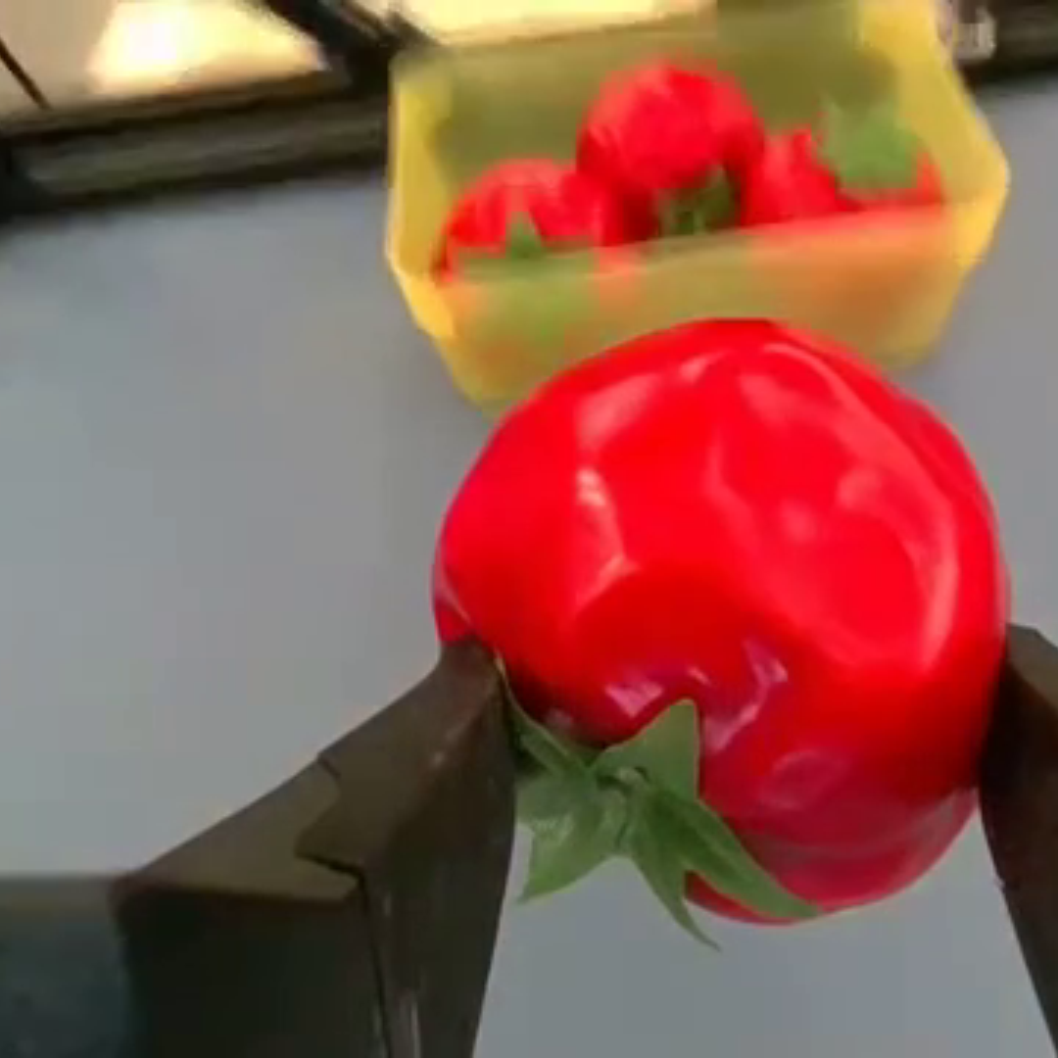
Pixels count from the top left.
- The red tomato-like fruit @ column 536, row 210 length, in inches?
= 2.3
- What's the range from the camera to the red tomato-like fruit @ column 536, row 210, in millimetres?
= 315
